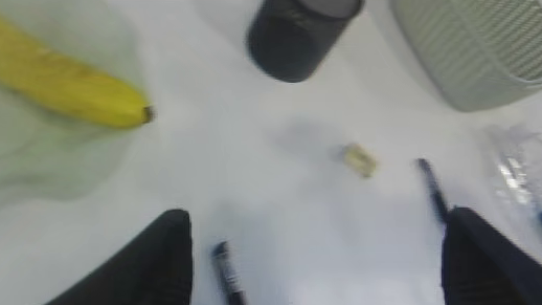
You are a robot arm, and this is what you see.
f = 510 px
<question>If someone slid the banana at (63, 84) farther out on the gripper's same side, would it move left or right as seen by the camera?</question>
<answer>left</answer>
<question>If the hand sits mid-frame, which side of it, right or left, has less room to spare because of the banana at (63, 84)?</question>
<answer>left</answer>
